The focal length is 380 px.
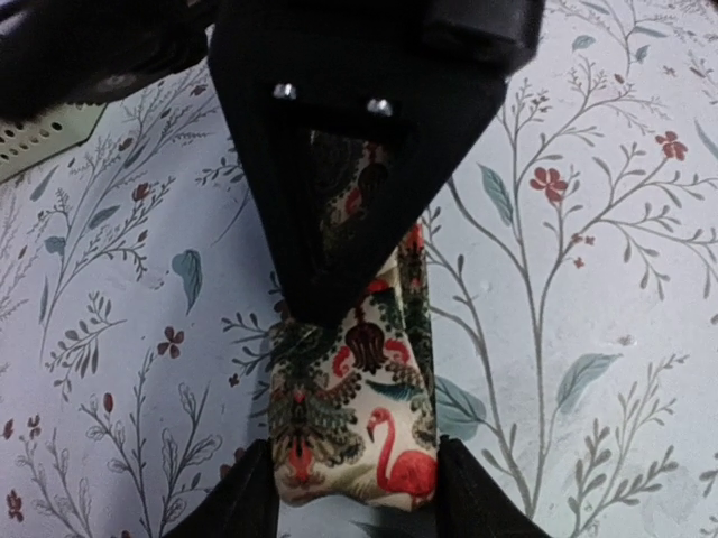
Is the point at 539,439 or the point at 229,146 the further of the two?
the point at 229,146

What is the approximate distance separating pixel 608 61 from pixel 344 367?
205 mm

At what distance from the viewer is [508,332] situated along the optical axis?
0.357 feet

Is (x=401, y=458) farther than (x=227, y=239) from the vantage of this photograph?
No

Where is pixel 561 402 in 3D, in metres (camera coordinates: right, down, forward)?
(0.060, 0.041, 0.096)

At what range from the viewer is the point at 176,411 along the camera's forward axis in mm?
116

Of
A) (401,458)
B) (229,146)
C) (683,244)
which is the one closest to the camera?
(401,458)

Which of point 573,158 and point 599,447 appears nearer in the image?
point 599,447

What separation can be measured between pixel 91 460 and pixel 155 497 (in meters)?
0.036

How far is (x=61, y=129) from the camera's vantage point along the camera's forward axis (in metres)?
0.195

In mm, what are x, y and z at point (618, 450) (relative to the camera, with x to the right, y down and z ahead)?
(77, 55, 85)

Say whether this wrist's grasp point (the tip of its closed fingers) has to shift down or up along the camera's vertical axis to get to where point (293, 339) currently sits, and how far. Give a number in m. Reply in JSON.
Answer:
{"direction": "up", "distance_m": 0.031}

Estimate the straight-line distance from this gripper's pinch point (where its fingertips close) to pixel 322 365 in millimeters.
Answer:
27

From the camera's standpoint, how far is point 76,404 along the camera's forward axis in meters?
0.124

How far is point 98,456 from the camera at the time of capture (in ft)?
0.369

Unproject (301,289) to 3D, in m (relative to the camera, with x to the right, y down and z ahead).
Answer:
(-0.015, 0.007, 0.105)

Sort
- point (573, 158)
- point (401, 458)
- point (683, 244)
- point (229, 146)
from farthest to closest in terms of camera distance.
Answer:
point (229, 146) > point (573, 158) > point (683, 244) > point (401, 458)

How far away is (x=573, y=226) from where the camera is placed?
12.0 centimetres

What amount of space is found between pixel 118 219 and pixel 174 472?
0.409ft

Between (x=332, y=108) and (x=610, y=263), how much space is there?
10.3 centimetres

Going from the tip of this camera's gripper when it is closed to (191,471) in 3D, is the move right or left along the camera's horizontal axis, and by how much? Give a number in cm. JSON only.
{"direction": "left", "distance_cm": 5.5}

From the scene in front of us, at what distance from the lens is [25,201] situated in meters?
0.204

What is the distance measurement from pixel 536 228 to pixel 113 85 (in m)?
0.156

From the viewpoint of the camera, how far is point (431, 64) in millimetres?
69

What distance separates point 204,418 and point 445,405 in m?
0.078

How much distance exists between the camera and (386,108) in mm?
75

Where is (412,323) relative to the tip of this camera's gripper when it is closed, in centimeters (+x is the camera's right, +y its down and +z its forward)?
(1.6, -3.5, 1.3)
